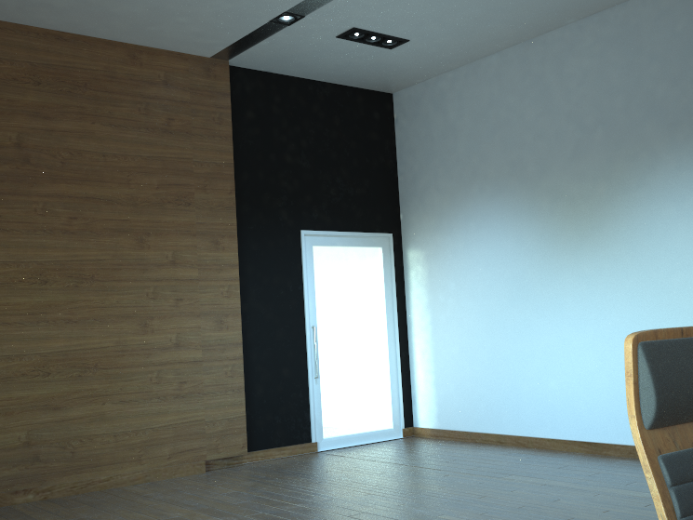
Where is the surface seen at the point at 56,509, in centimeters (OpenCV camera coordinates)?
(-207, 178, 579)

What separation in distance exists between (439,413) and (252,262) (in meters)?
2.52

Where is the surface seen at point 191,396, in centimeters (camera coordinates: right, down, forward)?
(-134, 118, 706)

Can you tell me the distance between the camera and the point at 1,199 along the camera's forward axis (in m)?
6.23

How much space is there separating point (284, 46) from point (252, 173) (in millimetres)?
1213

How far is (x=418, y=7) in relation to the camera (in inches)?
263

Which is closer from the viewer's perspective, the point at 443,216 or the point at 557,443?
the point at 557,443

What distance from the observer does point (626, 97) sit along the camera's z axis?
22.5 ft

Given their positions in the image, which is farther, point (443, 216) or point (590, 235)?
point (443, 216)

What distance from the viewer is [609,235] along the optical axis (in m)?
6.95

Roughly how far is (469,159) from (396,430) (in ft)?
9.47

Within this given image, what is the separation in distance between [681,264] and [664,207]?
0.47 metres

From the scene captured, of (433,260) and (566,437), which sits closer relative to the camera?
(566,437)

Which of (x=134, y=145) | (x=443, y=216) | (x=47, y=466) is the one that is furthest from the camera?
(x=443, y=216)

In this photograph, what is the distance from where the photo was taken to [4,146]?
6287 millimetres

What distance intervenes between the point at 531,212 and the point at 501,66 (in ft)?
4.74

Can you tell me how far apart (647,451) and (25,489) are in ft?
18.0

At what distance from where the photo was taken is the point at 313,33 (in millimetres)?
7113

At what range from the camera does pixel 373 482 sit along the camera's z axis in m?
6.23

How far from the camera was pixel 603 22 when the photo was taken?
7.02 metres

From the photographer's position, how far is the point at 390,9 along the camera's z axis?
6.69 metres

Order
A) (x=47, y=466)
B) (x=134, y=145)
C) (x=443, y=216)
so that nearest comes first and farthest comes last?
(x=47, y=466)
(x=134, y=145)
(x=443, y=216)

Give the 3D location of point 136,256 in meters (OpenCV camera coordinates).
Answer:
(-1.77, -0.03, 6.88)
